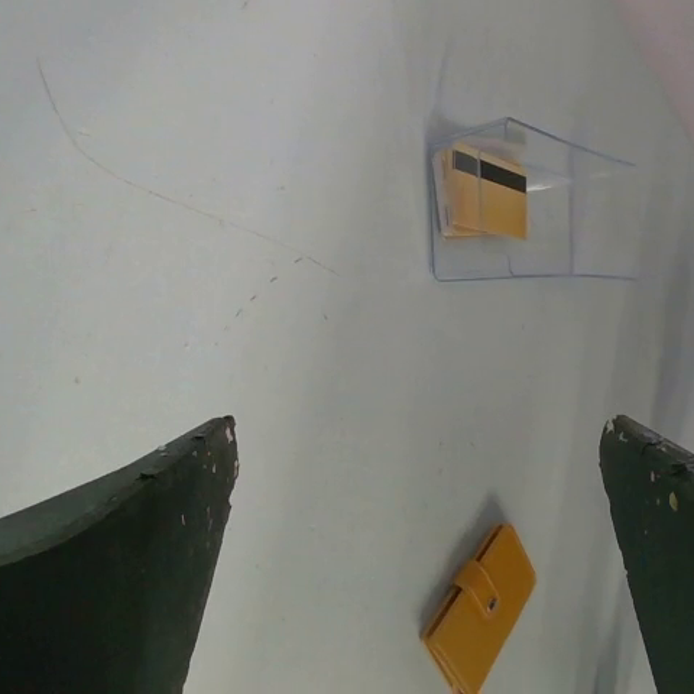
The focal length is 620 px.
Prompt: gripper has to go right for the orange leather at <466, 632>? Return a boolean.
Response: True

